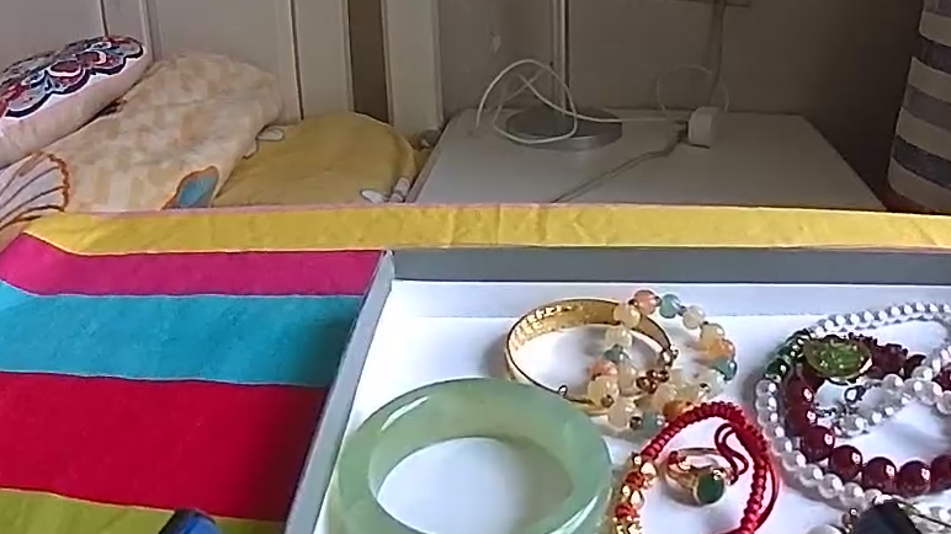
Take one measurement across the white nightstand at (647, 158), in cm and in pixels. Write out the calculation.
Actual span ≈ 50.4 cm
Endpoints: (429, 155), (843, 162)
Span in pixels = √((843 - 429)² + (162 - 155)²) = 414 px
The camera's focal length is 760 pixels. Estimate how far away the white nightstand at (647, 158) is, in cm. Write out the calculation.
Distance = focal length × actual span / span in pixels = 760 × 50.4 / 414 = 92.5 cm
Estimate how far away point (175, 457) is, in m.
0.234
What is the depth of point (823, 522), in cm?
20.7
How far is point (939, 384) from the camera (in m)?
0.248
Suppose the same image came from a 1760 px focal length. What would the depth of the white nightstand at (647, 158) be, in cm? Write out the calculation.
Distance = focal length × actual span / span in pixels = 1760 × 50.4 / 414 = 214.3 cm
